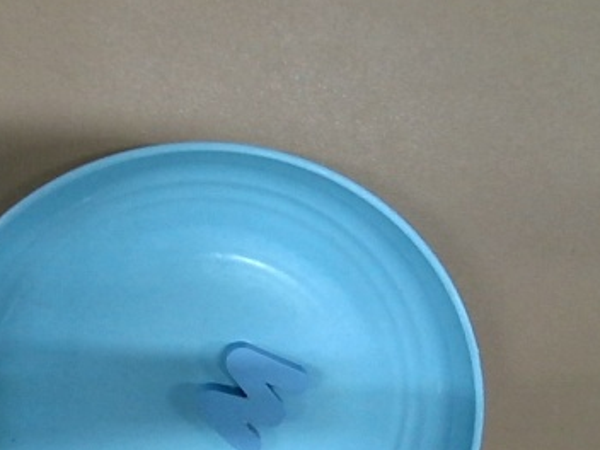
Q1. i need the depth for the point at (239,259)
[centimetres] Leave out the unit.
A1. 23.5

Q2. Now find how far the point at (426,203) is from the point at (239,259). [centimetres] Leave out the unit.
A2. 7.3

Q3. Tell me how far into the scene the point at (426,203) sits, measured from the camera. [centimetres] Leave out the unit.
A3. 25.0

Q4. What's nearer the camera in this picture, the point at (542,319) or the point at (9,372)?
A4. point at (9,372)

